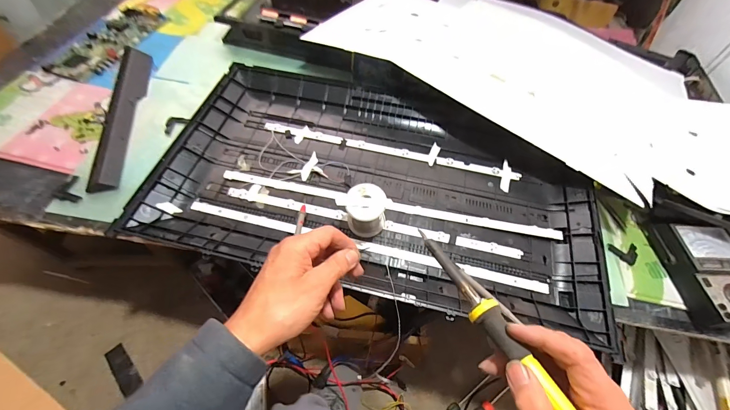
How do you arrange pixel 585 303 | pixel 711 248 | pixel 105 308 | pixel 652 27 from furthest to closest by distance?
pixel 652 27, pixel 105 308, pixel 711 248, pixel 585 303

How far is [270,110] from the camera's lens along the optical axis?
0.659 meters

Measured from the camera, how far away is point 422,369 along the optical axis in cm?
67.7

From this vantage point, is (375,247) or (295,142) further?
(295,142)

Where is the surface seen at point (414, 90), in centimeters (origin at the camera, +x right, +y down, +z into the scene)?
(11.0, -25.3, 70.7)

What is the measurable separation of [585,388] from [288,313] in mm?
221

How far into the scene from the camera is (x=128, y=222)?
478 mm

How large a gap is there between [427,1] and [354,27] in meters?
0.266

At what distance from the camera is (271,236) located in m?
0.509

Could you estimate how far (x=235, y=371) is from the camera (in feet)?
0.772

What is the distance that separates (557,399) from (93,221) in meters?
0.651

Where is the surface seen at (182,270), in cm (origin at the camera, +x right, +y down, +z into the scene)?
(-39.9, 14.4, 69.9)

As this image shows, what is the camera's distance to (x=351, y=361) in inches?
25.59

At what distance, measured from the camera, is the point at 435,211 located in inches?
21.31

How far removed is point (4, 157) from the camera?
0.551m

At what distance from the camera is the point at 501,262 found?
1.651 ft

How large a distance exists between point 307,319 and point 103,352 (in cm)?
65.7

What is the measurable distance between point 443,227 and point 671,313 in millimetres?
387

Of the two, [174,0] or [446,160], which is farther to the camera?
[174,0]

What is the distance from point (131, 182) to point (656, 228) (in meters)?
0.915

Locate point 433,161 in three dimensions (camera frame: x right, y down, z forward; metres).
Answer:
(0.128, -0.082, 0.597)

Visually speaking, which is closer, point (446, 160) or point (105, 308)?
point (446, 160)

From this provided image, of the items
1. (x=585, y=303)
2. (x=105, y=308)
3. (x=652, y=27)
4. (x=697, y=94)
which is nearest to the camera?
(x=585, y=303)
